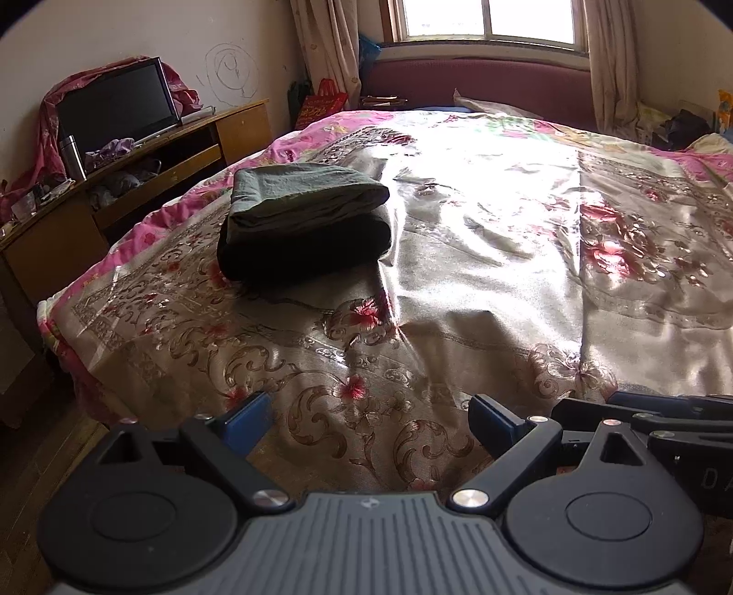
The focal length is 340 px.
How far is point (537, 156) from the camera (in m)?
0.70
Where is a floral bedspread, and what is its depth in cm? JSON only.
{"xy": [553, 261], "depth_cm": 36.6}
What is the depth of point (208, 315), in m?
0.38
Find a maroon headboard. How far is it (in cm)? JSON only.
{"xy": [558, 94], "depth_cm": 158.1}
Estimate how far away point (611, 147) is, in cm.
81.8
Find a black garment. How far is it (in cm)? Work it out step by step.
Pixel: (355, 240)
Endpoints: (217, 254), (390, 246)
Apparent size = √((390 - 217)² + (254 - 246)²) = 173 px
Actual size ≈ 20.7 cm
Distance from the camera = focal length × actual size / apparent size = 340 × 20.7 / 173 = 40.7 cm
